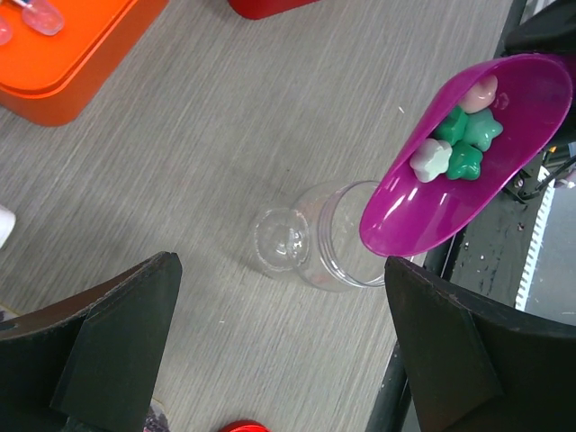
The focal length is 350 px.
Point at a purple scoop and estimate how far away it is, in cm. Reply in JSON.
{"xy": [410, 215], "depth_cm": 19.0}
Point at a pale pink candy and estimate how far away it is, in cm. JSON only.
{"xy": [481, 94], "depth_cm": 17.9}
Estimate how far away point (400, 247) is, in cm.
18.8
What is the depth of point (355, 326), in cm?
33.8
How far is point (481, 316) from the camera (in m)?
0.079
